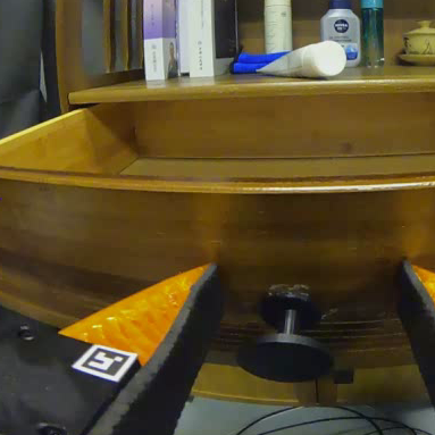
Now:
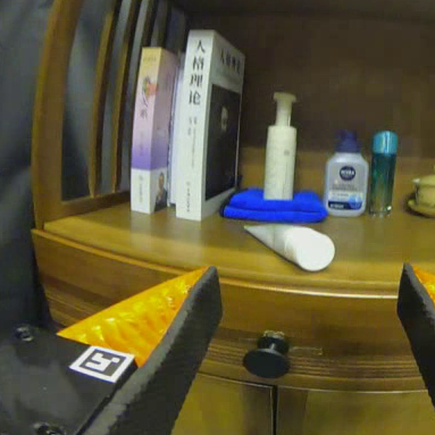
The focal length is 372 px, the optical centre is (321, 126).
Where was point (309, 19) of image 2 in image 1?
out of view
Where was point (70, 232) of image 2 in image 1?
[94, 94]
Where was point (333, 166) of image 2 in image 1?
[327, 20]
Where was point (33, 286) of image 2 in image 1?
hidden
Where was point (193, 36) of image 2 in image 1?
out of view
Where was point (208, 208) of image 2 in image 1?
[219, 65]
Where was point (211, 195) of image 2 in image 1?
[220, 56]
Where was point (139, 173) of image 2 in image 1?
[151, 42]
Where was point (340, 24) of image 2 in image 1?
out of view
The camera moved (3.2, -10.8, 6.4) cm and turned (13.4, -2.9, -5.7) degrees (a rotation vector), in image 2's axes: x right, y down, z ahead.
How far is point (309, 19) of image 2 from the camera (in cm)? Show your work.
In image 1: out of view, so can't triangulate
Depth ~ 63.2 cm
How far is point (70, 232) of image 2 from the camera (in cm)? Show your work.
In image 1: (94, 94)
Lens distortion: too large to triangulate
Depth ~ 31.0 cm
